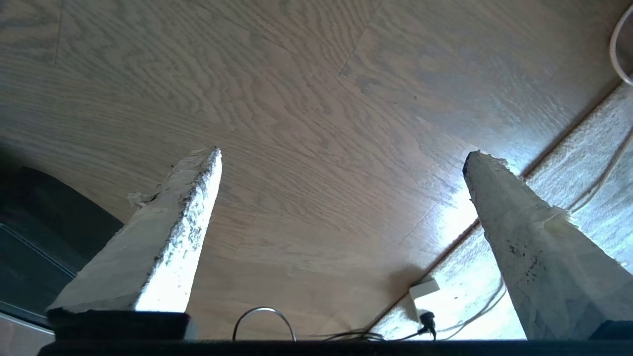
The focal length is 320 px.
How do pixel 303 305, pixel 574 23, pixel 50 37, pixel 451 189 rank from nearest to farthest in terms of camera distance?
1. pixel 50 37
2. pixel 574 23
3. pixel 451 189
4. pixel 303 305

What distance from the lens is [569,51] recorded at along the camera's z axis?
474 millimetres

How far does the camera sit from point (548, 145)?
1.941 feet

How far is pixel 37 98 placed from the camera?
0.359 metres

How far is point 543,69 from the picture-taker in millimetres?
484

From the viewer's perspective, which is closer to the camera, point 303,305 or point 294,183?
point 294,183

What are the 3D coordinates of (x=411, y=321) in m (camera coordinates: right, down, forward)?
(0.263, 0.395, 0.896)

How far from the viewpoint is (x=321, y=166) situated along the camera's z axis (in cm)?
50.5

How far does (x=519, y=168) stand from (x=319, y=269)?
448 millimetres

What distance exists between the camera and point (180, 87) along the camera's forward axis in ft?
1.261

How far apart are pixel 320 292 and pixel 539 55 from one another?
615 millimetres

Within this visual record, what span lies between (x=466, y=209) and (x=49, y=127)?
2.294 ft

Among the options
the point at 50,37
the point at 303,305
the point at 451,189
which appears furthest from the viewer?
the point at 303,305

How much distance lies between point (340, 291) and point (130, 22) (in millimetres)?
654

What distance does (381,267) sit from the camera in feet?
2.402

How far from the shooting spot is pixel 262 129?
0.444m

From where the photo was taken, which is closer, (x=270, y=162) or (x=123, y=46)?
(x=123, y=46)

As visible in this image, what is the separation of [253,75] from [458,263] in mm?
661

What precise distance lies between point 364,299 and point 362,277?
9.9 centimetres

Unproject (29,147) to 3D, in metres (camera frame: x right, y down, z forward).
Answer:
(-0.358, -0.043, 0.393)

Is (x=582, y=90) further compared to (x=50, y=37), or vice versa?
(x=582, y=90)

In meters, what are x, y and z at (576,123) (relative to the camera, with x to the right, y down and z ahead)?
(0.469, -0.105, 0.573)

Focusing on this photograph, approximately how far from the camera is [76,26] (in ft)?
1.071
